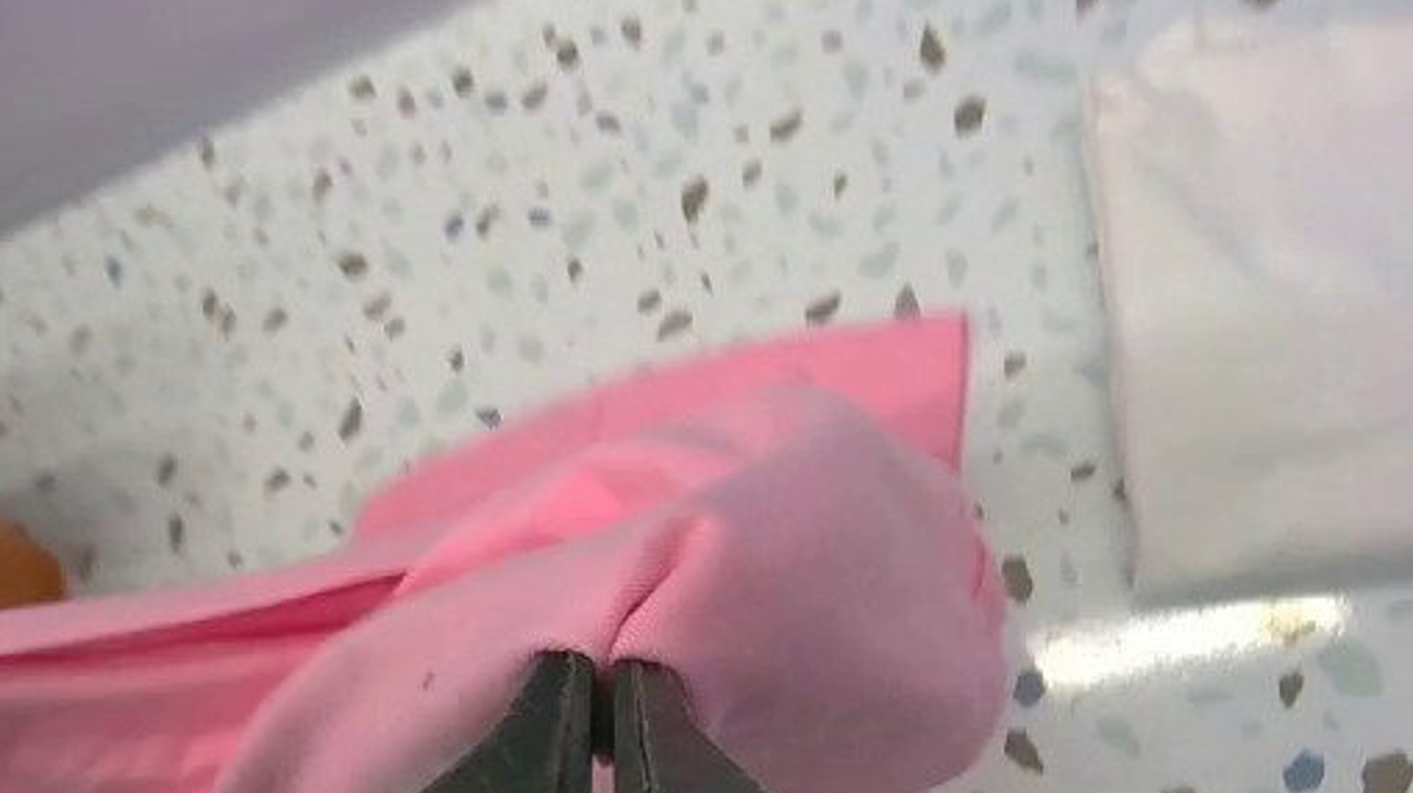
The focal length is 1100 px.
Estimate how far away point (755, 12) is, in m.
0.588
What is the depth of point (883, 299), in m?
0.516
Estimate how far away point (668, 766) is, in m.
0.097
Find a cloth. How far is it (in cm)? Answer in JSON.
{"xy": [1289, 185], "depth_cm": 41.2}
